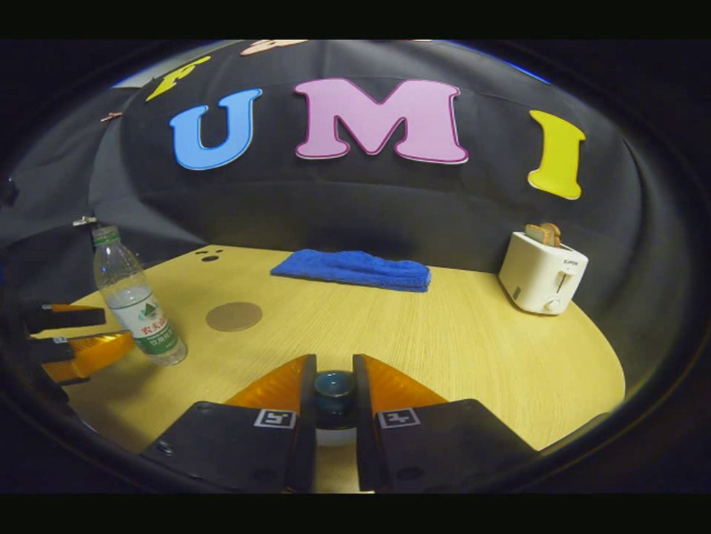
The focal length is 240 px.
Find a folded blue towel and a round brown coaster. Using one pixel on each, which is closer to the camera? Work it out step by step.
Folded blue towel: at (352, 268), depth ≈ 59.5 cm
Round brown coaster: at (235, 317), depth ≈ 41.4 cm
Comparison: 41.4 < 59.5
Closer: round brown coaster
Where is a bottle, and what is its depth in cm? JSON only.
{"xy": [138, 296], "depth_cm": 20.9}
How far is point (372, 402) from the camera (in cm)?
8.5
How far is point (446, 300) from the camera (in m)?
0.47
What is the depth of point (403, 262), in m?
0.61
